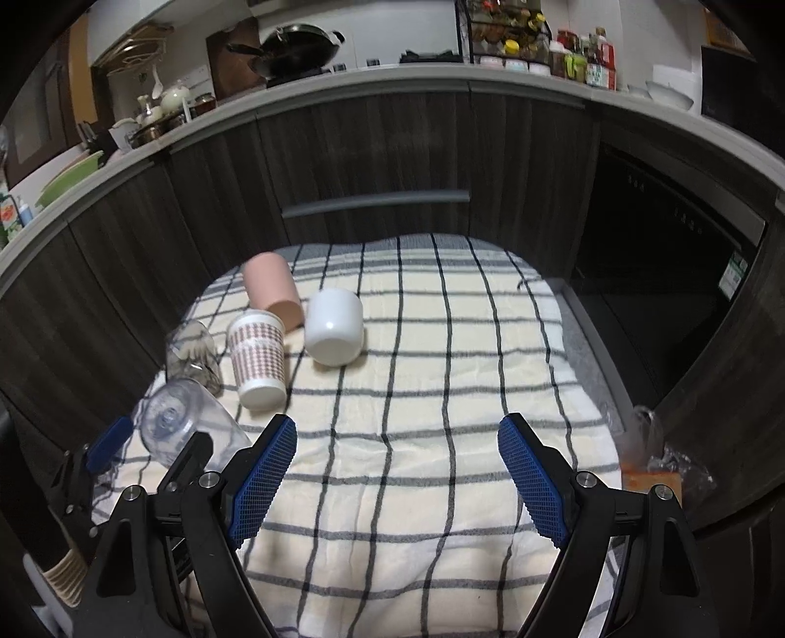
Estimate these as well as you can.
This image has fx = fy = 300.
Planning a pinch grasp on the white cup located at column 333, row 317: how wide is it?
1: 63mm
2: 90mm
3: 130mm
1
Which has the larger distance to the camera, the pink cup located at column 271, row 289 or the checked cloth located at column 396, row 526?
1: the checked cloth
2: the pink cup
2
